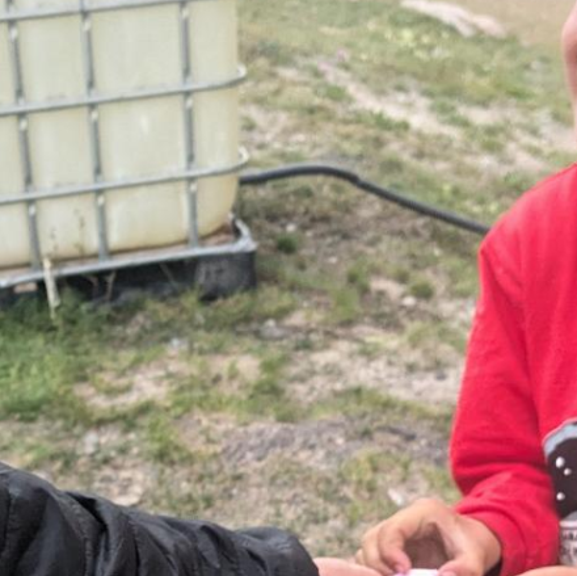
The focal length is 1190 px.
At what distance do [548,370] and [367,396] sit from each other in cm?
184

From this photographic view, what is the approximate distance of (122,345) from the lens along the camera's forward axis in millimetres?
3323

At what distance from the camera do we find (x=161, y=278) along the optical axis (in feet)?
11.6

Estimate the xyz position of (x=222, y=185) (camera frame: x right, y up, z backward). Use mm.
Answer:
(-194, 300, -3472)

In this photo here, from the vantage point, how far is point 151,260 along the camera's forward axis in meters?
3.45

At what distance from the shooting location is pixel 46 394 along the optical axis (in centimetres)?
301

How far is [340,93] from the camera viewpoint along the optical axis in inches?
220

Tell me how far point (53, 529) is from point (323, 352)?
8.18ft

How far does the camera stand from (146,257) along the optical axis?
3.45 metres

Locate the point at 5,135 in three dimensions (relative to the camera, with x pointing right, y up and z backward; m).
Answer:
(-0.78, 0.42, -3.24)

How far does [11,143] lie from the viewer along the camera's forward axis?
3252 millimetres

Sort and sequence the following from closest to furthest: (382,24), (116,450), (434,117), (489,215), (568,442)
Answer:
1. (568,442)
2. (116,450)
3. (489,215)
4. (434,117)
5. (382,24)

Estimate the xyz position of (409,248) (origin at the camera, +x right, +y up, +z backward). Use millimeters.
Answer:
(392, 130, -3943)

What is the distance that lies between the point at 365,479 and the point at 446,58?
413 cm

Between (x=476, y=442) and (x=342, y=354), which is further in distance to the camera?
(x=342, y=354)

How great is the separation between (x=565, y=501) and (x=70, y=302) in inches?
92.0

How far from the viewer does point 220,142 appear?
3.40 metres

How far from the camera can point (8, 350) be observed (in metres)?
3.24

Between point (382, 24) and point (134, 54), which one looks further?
point (382, 24)

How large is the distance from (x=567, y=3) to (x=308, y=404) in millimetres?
3268

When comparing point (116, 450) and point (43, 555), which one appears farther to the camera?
point (116, 450)

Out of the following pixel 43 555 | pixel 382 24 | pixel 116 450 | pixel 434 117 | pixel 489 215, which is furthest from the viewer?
pixel 382 24

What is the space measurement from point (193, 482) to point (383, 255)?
139 cm
